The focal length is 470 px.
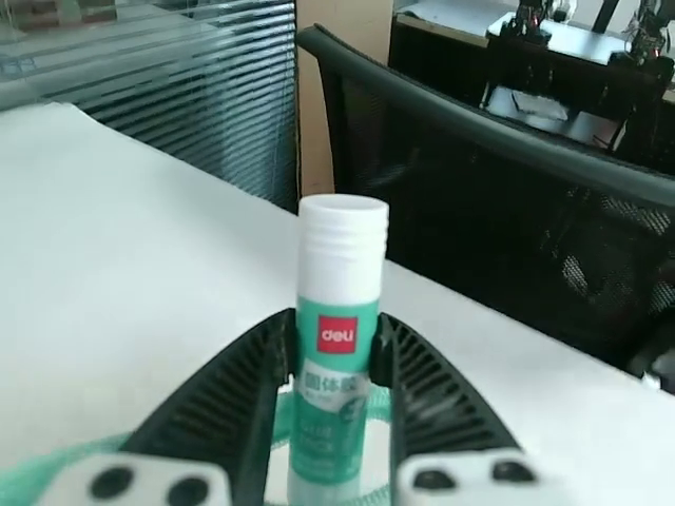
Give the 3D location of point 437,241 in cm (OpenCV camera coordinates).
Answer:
(10.8, -1.4, 58.2)

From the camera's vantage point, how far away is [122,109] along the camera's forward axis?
94.1 cm

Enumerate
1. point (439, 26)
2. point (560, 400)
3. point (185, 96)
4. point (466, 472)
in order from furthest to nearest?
1. point (439, 26)
2. point (185, 96)
3. point (560, 400)
4. point (466, 472)

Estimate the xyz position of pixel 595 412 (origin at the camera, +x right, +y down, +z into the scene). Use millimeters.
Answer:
(218, 141, 423)

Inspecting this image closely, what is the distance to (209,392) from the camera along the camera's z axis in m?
0.097

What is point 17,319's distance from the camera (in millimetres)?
418

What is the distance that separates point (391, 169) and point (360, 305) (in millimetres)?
452

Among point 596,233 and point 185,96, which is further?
point 185,96

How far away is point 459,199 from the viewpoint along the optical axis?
52.2cm

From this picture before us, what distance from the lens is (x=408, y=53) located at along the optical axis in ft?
5.805

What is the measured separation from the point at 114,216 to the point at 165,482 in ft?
1.801

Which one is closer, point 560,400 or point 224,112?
point 560,400

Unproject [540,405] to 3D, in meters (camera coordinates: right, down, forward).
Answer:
(0.168, 0.134, 0.421)

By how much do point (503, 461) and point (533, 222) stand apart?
0.443 m

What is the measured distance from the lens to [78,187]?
594 mm

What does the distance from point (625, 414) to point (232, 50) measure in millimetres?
1094

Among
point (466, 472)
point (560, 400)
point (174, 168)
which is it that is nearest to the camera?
point (466, 472)

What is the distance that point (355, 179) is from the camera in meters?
0.617

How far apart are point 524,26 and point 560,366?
44.20 inches

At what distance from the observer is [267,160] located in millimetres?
1441

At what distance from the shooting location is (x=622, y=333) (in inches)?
20.17

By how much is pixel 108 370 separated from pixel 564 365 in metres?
0.412
